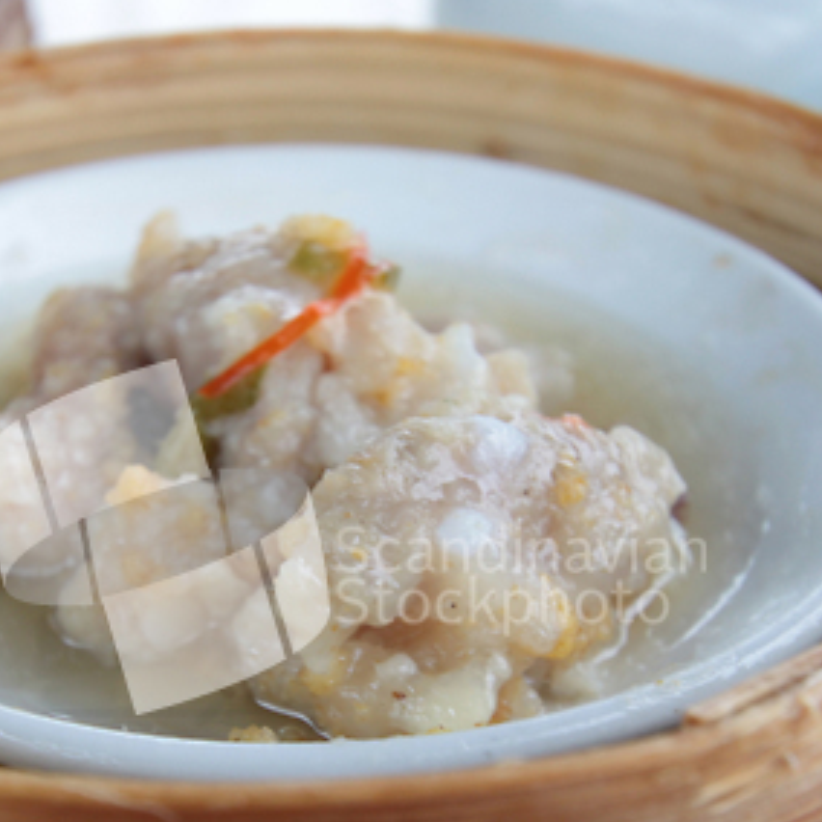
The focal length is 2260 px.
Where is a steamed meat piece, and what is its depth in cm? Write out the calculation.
Position in the image: (479, 571)
Edges: (264, 701), (664, 452)
Size in the image = √((664 − 264)² + (701 − 452)²) = 471 px
True size ≈ 4.0 cm
Depth = focal length × true size / size in the image = 2260 × 4.0 / 471 = 19.2 cm
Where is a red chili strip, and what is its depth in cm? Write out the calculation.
Position in the image: (296, 325)
Edges: (204, 397), (374, 264)
Size in the image = √((374 − 204)² + (397 − 264)²) = 216 px
True size ≈ 2.0 cm
Depth = focal length × true size / size in the image = 2260 × 2.0 / 216 = 20.9 cm
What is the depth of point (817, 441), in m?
0.21
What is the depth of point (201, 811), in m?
0.15
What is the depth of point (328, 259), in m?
0.21
